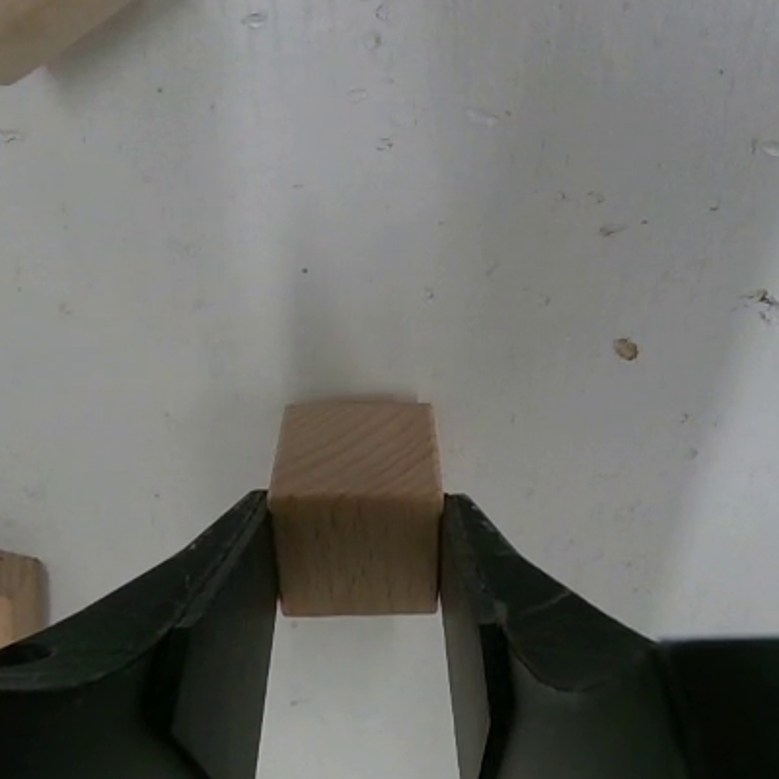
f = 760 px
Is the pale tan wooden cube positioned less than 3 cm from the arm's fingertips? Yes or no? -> yes
